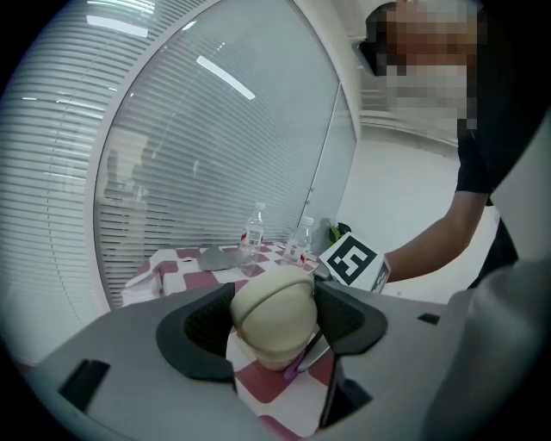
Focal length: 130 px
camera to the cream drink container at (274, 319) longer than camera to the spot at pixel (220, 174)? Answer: nope
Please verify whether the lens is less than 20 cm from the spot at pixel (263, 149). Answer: nope
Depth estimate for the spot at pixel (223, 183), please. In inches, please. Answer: In this image, the depth of the spot at pixel (223, 183) is roughly 18.9 in.
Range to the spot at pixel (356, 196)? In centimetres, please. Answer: The estimated depth of the spot at pixel (356, 196) from the camera is 177.0 cm.
